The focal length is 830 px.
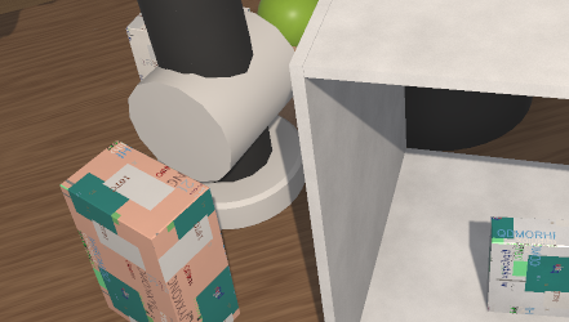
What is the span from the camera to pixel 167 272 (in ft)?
1.96

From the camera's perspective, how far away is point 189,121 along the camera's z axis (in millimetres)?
696

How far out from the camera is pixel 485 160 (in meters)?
0.79

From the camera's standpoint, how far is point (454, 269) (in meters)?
0.70

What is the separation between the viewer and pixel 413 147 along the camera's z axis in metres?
0.82

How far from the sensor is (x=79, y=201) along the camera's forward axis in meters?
0.61
